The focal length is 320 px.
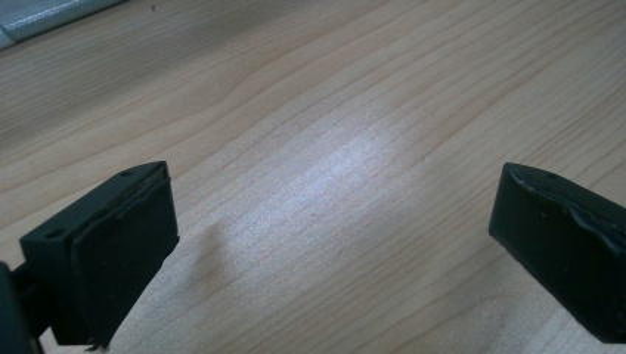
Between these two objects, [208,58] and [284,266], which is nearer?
[284,266]

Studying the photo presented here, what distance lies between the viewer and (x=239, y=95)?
139 mm

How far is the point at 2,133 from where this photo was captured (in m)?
0.129

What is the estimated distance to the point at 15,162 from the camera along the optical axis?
12.4 centimetres

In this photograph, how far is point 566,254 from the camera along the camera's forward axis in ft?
0.223

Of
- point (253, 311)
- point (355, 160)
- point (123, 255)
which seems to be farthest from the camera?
point (355, 160)

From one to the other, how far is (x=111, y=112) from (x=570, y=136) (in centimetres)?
19.5

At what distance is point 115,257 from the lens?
0.218 ft

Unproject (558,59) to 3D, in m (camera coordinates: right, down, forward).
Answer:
(0.117, -0.056, 0.151)

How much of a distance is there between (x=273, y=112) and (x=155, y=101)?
51 mm

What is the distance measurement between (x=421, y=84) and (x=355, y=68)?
0.031 metres

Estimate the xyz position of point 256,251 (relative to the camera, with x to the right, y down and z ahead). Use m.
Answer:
(-0.020, 0.026, 0.114)

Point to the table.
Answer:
(332, 111)

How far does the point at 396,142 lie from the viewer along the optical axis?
0.132m

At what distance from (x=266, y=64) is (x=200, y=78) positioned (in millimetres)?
30

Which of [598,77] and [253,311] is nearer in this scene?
[253,311]

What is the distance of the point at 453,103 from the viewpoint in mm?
140

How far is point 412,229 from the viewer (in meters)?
0.118
